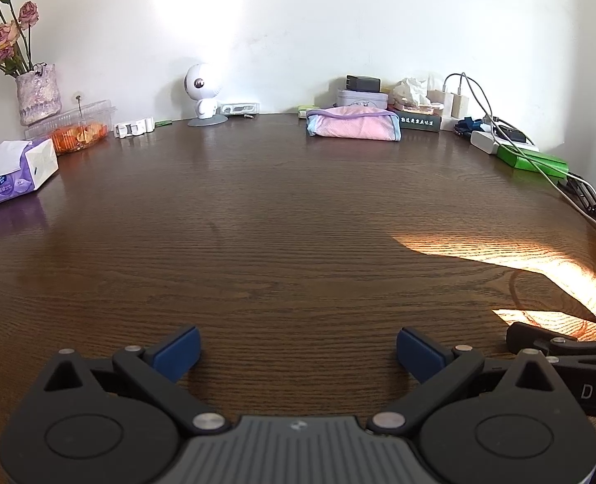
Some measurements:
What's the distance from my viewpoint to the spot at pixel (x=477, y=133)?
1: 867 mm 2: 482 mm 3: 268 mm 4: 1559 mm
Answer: 2
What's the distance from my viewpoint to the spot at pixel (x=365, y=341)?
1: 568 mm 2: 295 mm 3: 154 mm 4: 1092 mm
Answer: 3
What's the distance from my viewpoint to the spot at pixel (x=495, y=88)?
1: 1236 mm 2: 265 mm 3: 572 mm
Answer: 3
